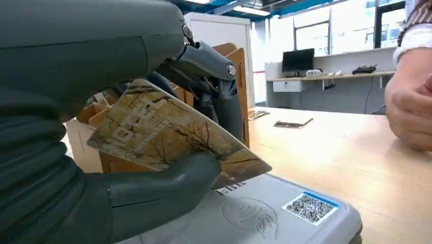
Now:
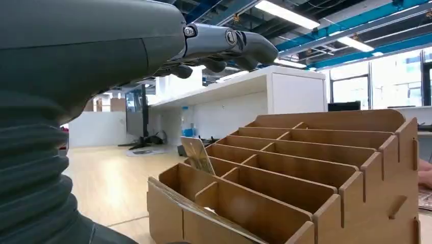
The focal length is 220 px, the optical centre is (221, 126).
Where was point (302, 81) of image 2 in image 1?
[227, 27]
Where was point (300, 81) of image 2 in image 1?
[224, 27]
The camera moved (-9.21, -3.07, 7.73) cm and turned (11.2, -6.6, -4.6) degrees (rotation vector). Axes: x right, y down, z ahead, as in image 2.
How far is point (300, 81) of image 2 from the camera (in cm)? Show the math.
Match in image 1: (224, 27)
Lens distortion: small
Without the rotation = (224, 27) rotated by (-11.2, 6.6, 4.6) degrees = (254, 76)
Parallax in x = 254 - 300 = -46 px
Pixels from centre = 254 - 221 = 33 px
Depth = (focal length * move right - pixels from centre * move ahead) / parallax = (220 * (-9.21) - 33 * 7.73) / (-46) = (-2026.2 - 255.09) / (-46) = -2281.29 / (-46) = 49.6 cm
